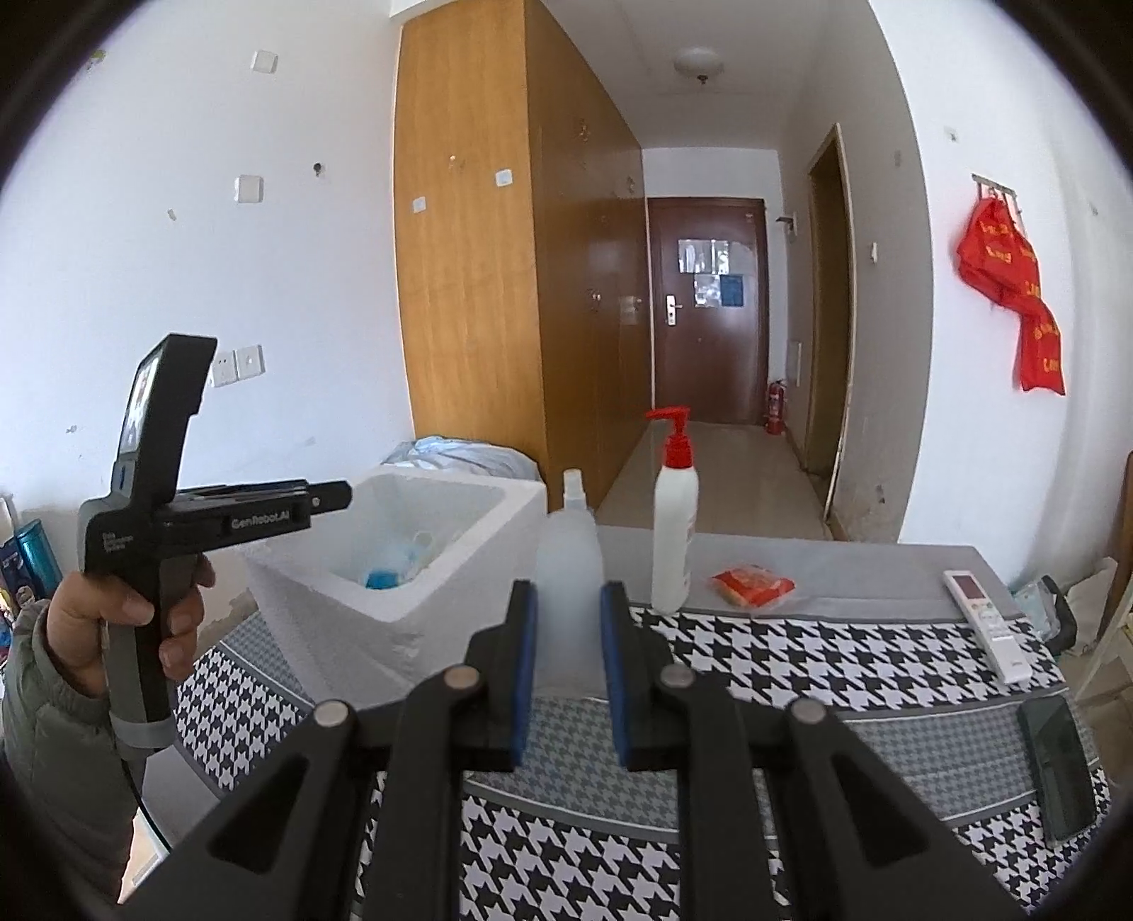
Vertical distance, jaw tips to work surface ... 0.204 m
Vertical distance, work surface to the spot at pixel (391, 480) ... 0.159 m
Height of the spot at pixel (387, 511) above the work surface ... 0.132 m
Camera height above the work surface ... 0.287 m
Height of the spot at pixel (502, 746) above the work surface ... 0.223 m
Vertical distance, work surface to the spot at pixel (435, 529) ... 0.118 m
